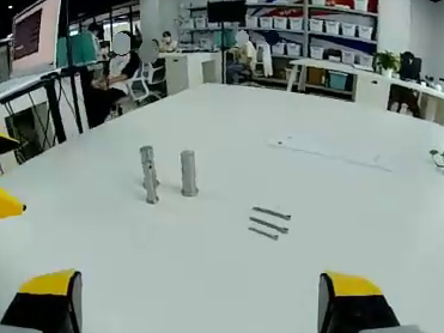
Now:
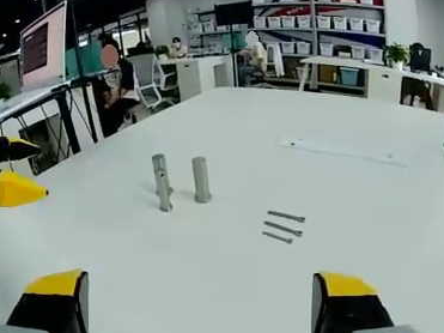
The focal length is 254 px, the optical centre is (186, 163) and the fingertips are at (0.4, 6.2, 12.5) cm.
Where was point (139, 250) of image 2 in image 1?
[126, 243]
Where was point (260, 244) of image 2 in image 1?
[247, 241]
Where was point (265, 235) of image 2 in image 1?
[250, 231]
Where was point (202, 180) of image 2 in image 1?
[190, 174]
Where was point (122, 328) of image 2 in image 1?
[113, 324]
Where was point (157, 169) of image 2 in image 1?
[145, 161]
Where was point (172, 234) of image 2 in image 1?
[159, 228]
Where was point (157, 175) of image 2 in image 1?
[145, 167]
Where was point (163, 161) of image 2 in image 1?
[150, 153]
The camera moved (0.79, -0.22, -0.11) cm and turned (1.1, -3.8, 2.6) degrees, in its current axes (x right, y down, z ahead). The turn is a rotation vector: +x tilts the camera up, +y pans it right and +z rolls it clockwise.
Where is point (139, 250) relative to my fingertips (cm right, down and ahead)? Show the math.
Same point in image 1: (126, 243)
Lens distortion: small
With the camera's turn undone = (126, 243) rotated by (-1.1, 3.8, -2.6) degrees = (147, 250)
Parallax in x = 147 - 139 = 8 px, too small to triangulate
Depth ≈ 28.9 cm
Right of the camera ≈ -5.7 cm
Down from the camera ≈ 10.5 cm
From the fingertips = (right, down, depth) - fingertips = (-5.7, 10.5, 28.9) - (0.4, 6.2, 12.5) = (-6.1, 4.3, 16.4) cm
Between the fingers? no
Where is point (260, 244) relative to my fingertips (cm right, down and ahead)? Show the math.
Same point in image 1: (247, 241)
Lens distortion: small
With the camera's turn undone = (247, 241) rotated by (-1.1, 3.8, -2.6) degrees = (269, 245)
Parallax in x = 269 - 260 = 9 px, too small to triangulate
Depth ≈ 27.5 cm
Right of the camera ≈ 8.5 cm
Down from the camera ≈ 9.4 cm
From the fingertips = (right, down, depth) - fingertips = (8.5, 9.4, 27.5) - (0.4, 6.2, 12.5) = (8.1, 3.2, 15.0) cm
Between the fingers? no
